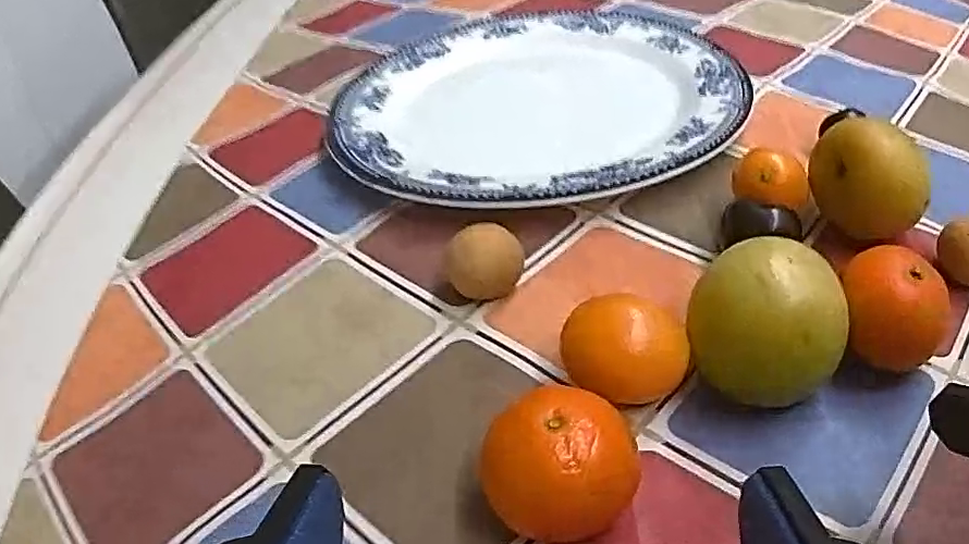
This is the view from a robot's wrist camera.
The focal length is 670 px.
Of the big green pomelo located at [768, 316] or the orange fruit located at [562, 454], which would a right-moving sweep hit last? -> the big green pomelo
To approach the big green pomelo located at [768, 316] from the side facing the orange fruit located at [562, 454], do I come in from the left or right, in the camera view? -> left
